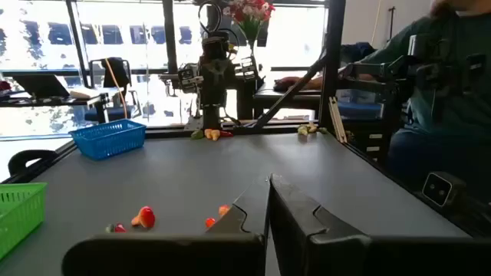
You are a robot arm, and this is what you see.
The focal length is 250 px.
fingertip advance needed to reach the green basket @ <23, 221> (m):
0.173
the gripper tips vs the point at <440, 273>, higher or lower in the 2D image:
higher
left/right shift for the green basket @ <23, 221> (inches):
left 12.2
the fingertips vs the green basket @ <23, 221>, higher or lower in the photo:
higher
